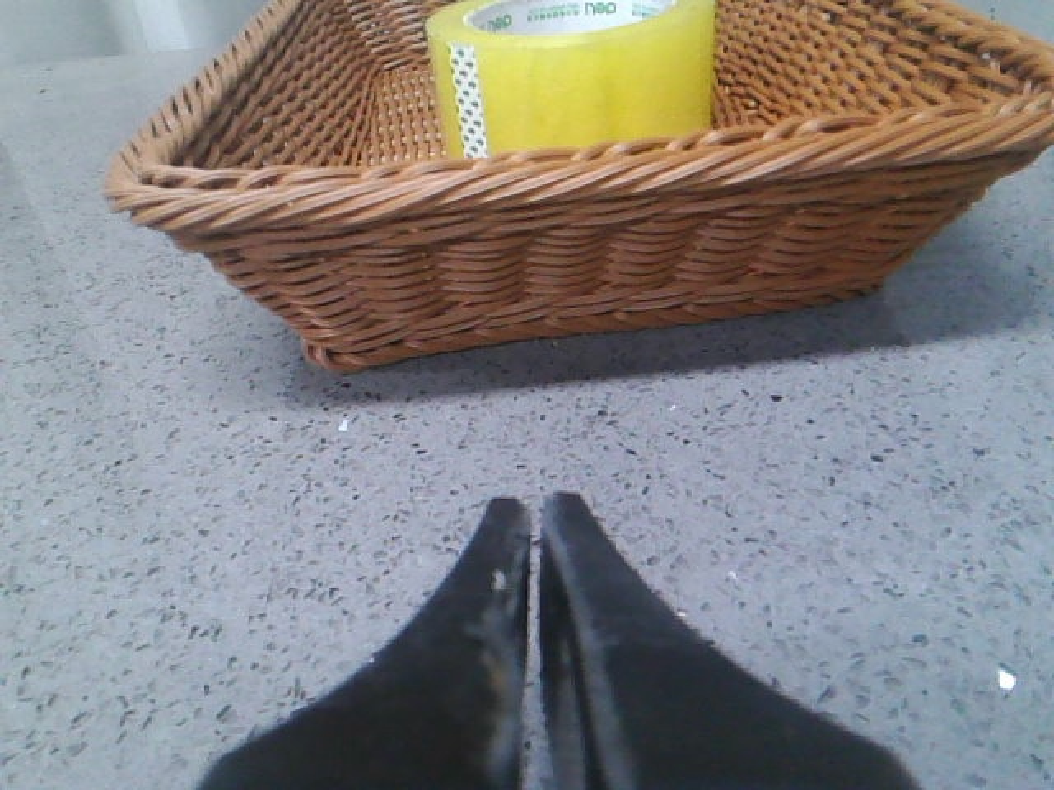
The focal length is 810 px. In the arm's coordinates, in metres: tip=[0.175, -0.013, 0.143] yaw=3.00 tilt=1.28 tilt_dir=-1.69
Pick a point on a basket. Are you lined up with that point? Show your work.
Basket: pixel (578, 247)
Spot straight below the gripper: (535, 744)
Offset right in the image ≈ 0.013 m
Offset up in the image ≈ 0.102 m
Image right, in the arm's axes = (cos(yaw), sin(yaw)) = (cos(3.00), sin(3.00)) = (-0.990, 0.141)
Image up, in the arm's axes = (-sin(yaw), cos(yaw)) = (-0.141, -0.990)
Move = offset right · image right + offset up · image up = 0.013 · (-0.990, 0.141) + 0.102 · (-0.141, -0.990) = (-0.027, -0.099) m
New position = tip + move = (0.175, -0.013) + (-0.027, -0.099) = (0.148, -0.112) m
Length of the move = √((-0.027)² + (-0.099)²) = 0.103 m
Lined up (within 0.02 m)? 0.103 ≥ 0.02, so no
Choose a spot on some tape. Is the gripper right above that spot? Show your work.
Tape: pixel (568, 74)
Spot straight below the gripper: (535, 744)
Offset right in the image ≈ 0.014 m
Offset up in the image ≈ 0.203 m
Image right, in the arm's axes = (cos(yaw), sin(yaw)) = (cos(3.00), sin(3.00)) = (-0.990, 0.141)
Image up, in the arm's axes = (-sin(yaw), cos(yaw)) = (-0.141, -0.990)
Move = offset right · image right + offset up · image up = 0.014 · (-0.990, 0.141) + 0.203 · (-0.141, -0.990) = (-0.042, -0.199) m
New position = tip + move = (0.175, -0.013) + (-0.042, -0.199) = (0.133, -0.212) m
Length of the move = √((-0.042)² + (-0.199)²) = 0.203 m
Lined up (within 0.02 m)? 0.203 ≥ 0.02, so no
